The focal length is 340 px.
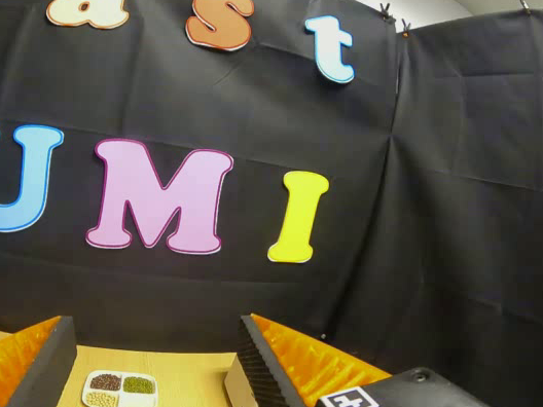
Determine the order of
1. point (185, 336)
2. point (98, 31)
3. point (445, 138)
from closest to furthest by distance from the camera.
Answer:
point (98, 31) → point (185, 336) → point (445, 138)

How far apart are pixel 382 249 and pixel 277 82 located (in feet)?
2.271

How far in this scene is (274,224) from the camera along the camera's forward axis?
95.3 cm

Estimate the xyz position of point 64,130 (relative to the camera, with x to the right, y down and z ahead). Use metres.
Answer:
(-0.489, -0.207, 0.682)

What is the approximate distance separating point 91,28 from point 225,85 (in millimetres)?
407

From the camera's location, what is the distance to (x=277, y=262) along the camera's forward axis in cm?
98.0

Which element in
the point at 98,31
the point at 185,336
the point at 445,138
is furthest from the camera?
the point at 445,138

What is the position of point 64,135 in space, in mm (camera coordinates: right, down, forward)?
(-489, -192, 683)

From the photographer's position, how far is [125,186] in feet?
2.508

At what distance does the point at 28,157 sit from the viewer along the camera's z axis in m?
0.649

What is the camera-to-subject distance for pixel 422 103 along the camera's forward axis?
1080 millimetres

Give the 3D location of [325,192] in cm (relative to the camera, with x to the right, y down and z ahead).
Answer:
(16.6, -3.5, 101.6)

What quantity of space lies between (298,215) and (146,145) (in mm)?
484

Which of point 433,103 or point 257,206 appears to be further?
point 433,103

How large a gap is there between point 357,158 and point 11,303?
113.3 centimetres

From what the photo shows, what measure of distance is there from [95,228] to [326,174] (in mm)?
675

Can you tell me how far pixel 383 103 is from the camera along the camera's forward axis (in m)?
1.089

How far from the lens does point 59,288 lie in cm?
72.1

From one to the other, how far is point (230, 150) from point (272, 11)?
0.527 metres

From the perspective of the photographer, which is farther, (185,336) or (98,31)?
(185,336)

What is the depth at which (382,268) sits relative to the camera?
1.094 meters

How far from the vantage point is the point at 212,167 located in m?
0.853
